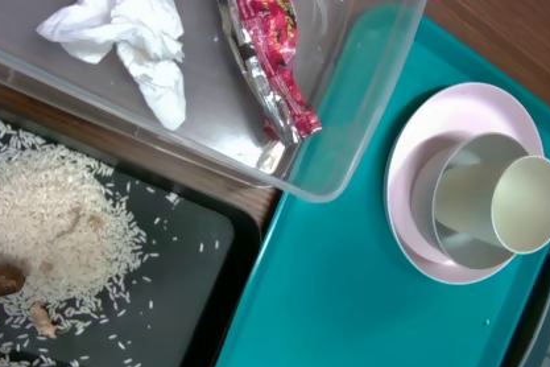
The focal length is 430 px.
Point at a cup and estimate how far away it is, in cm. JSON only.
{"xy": [500, 196], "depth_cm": 32.6}
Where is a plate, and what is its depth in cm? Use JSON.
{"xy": [471, 110], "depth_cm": 39.8}
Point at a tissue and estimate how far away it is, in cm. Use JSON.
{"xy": [137, 25], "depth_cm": 25.4}
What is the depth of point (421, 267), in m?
0.40
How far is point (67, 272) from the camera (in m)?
0.30
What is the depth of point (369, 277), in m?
0.40
